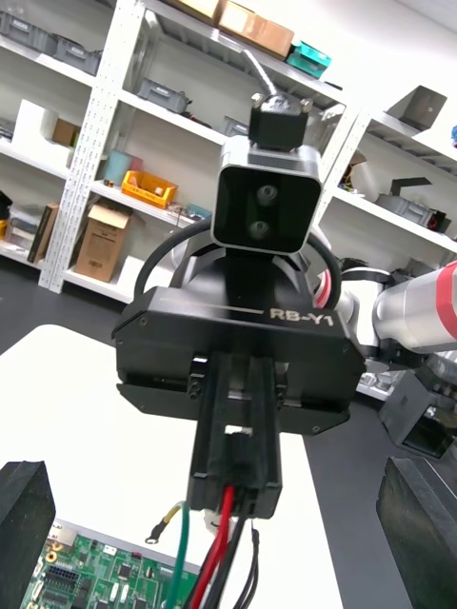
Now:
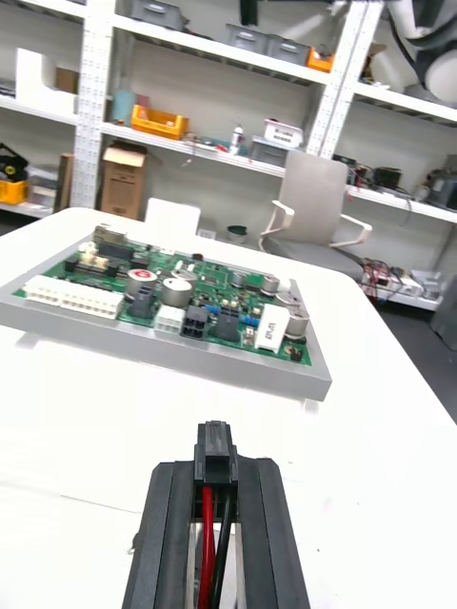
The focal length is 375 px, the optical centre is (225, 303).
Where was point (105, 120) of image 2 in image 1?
[96, 178]
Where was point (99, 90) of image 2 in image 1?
[95, 152]
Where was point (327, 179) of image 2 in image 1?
hidden
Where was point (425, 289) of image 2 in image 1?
[377, 379]
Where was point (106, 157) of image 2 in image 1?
[91, 214]
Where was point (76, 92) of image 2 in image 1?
[72, 147]
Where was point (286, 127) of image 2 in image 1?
hidden
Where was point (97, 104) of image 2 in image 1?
[91, 164]
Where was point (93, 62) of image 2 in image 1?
[94, 126]
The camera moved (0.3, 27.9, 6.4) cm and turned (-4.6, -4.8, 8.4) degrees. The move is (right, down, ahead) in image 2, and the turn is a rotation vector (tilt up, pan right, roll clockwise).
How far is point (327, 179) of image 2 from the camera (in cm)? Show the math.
Same point in image 1: hidden, so can't triangulate
Depth ≈ 220.8 cm
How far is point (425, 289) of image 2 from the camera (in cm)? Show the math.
Same point in image 1: (377, 379)
Lens distortion: small
Without the rotation = (377, 379) rotated by (4.6, 4.8, -8.4) degrees = (421, 325)
Shift in y = 325 - 289 = 36 px
Pixels from centre = 325 - 303 = 22 px
Depth = (focal length · move down - pixels from centre · move ahead) / shift = (375 · 27.9 - 22 · 6.4) / 36 = (10462.5 - 140.8) / 36 = 10321.7 / 36 = 286.7 cm
